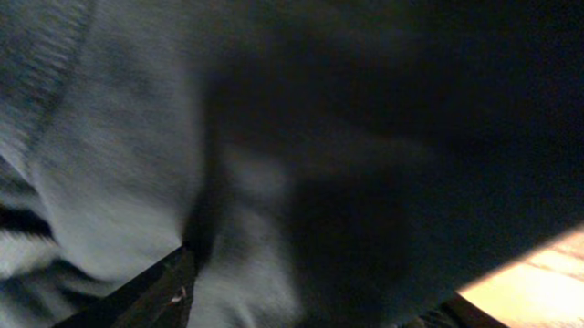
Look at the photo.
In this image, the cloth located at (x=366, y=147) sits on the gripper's right.
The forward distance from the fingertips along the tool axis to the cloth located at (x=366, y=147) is 5 mm.
